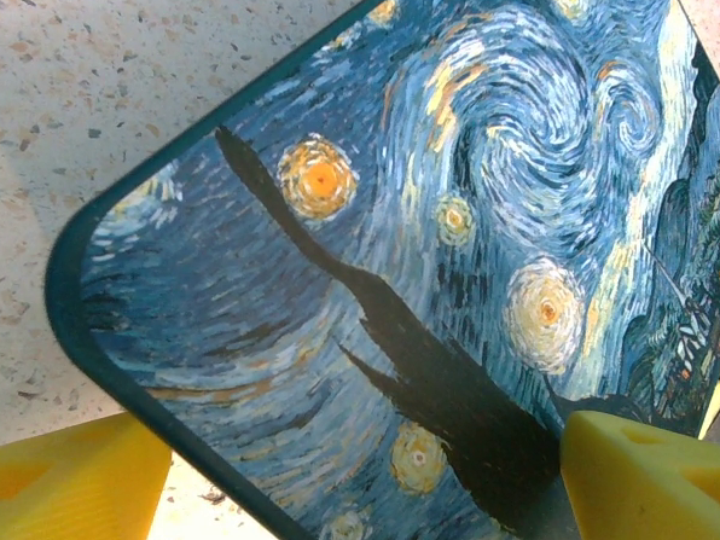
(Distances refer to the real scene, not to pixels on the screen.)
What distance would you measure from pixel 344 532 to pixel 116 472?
0.126ft

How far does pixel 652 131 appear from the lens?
12.1cm

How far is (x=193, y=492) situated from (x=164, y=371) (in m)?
0.084

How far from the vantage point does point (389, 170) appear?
7.9cm

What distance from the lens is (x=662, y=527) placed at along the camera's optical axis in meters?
0.064

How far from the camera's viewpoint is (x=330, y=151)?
2.90 inches

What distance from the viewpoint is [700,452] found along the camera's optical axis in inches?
2.87

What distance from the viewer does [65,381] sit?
11.6 centimetres

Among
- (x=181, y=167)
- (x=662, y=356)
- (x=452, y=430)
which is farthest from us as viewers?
(x=662, y=356)

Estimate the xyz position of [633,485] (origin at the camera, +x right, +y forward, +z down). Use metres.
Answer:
(0.041, 0.070, 0.032)

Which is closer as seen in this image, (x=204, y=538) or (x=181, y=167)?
(x=181, y=167)

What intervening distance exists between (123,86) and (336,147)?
8.9 centimetres

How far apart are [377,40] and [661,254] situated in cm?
9.1

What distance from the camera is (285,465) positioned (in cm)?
6.9

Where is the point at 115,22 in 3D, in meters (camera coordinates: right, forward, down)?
(-0.069, 0.129, -0.070)

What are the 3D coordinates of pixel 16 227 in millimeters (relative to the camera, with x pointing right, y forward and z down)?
(-84, 114, -10)

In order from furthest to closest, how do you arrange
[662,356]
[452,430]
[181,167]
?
1. [662,356]
2. [452,430]
3. [181,167]

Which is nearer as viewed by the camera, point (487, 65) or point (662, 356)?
point (487, 65)

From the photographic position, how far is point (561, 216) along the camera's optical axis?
3.95 inches

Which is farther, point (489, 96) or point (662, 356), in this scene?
point (662, 356)

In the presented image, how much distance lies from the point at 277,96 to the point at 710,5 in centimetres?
39.3

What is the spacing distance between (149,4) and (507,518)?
0.525 feet

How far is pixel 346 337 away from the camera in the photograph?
7.4 centimetres
